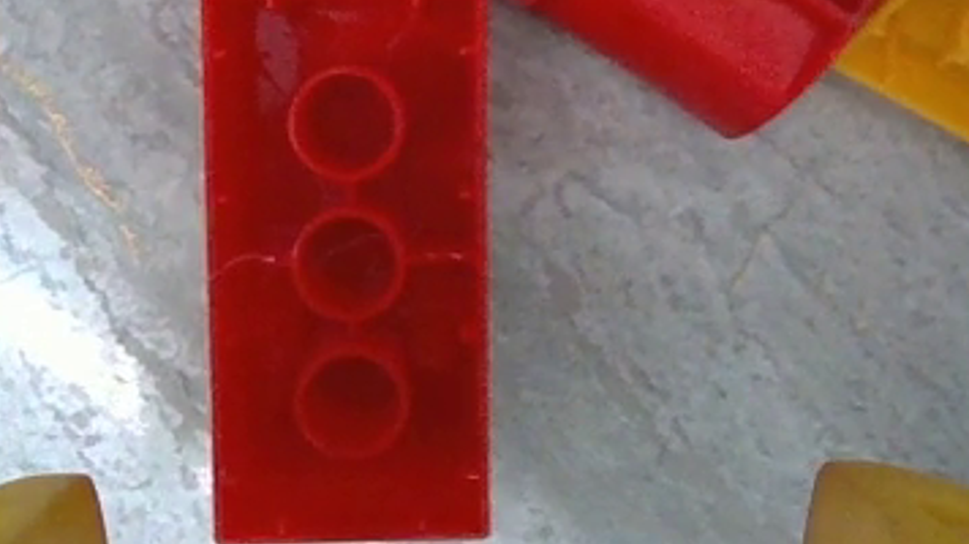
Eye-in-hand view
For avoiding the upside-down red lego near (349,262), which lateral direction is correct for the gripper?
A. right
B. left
A.
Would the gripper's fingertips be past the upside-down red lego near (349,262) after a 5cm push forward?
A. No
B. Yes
B.
